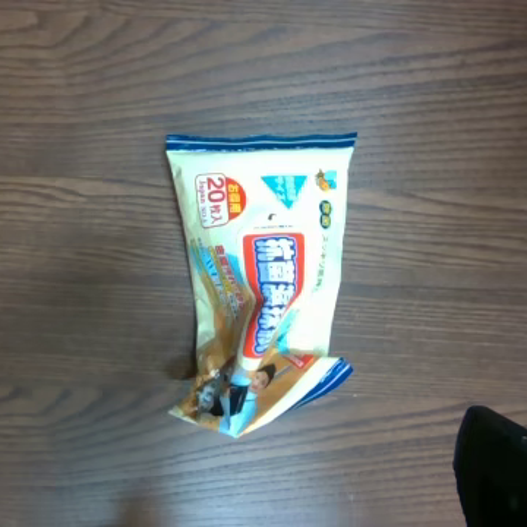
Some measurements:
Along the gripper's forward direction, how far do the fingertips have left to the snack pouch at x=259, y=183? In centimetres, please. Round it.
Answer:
about 25cm
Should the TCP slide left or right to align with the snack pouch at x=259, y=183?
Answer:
right
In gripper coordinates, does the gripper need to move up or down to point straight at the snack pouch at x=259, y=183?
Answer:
down
